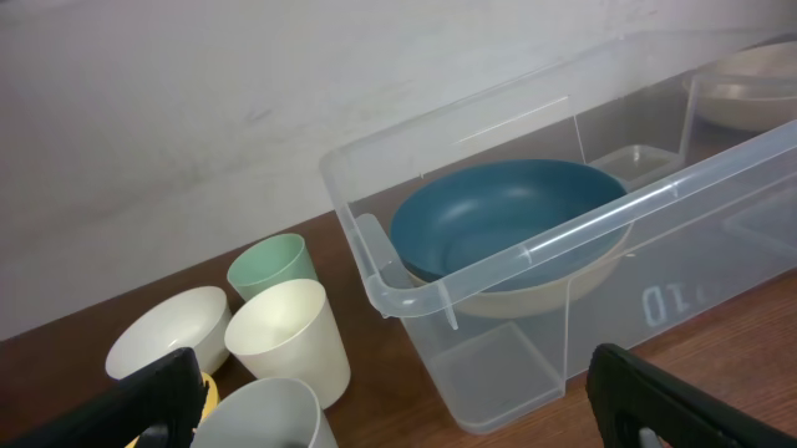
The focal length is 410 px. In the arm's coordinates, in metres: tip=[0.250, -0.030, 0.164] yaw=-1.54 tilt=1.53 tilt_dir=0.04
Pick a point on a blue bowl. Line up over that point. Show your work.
Blue bowl: at (493, 204)
Spot straight below the gripper: below the image
Offset right in the image ≈ 0.062 m
Offset up in the image ≈ 0.320 m
Image right, in the arm's axes = (cos(yaw), sin(yaw)) = (cos(-1.54), sin(-1.54)) = (0.031, -1.000)
Image up, in the arm's axes = (-sin(yaw), cos(yaw)) = (1.000, 0.031)
Move = offset right · image right + offset up · image up = 0.062 · (0.031, -1.000) + 0.320 · (1.000, 0.031) = (0.322, -0.052) m
New position = tip + move = (0.250, -0.030) + (0.322, -0.052) = (0.572, -0.082) m
Length of the move = √(0.322² + (-0.052)²) = 0.326 m
Lined up before moving (within 0.02 m)? 0.326 ≥ 0.02, so no
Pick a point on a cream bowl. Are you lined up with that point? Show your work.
Cream bowl: at (187, 322)
Spot straight below the gripper: below the image
Offset right in the image ≈ -0.291 m
Offset up in the image ≈ 0.268 m
Image right, in the arm's axes = (cos(yaw), sin(yaw)) = (cos(-1.54), sin(-1.54)) = (0.031, -1.000)
Image up, in the arm's axes = (-sin(yaw), cos(yaw)) = (1.000, 0.031)
Move = offset right · image right + offset up · image up = -0.291 · (0.031, -1.000) + 0.268 · (1.000, 0.031) = (0.259, 0.299) m
New position = tip + move = (0.250, -0.030) + (0.259, 0.299) = (0.509, 0.269) m
Length of the move = √(0.259² + 0.299²) = 0.396 m
Lined up (within 0.02 m)? 0.396 ≥ 0.02, so no
